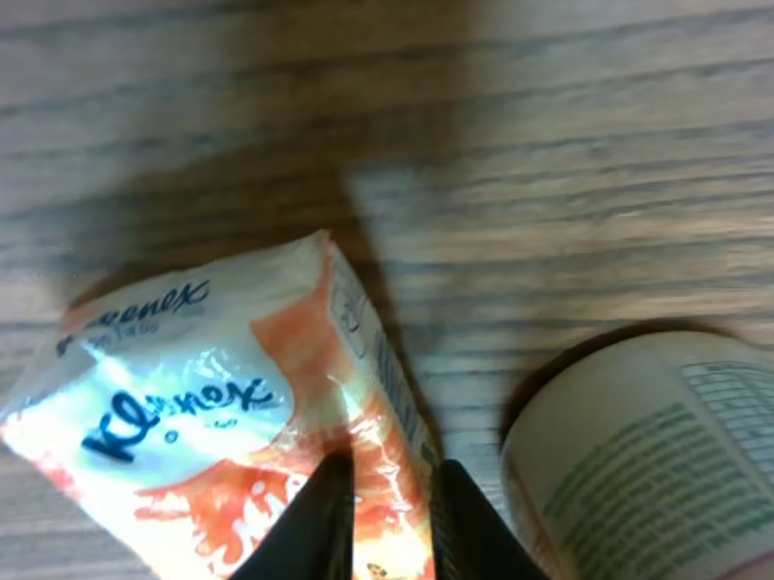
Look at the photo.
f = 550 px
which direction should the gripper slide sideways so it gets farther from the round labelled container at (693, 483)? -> left
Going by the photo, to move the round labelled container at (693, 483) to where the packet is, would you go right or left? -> left
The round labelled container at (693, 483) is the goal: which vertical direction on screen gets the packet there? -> down
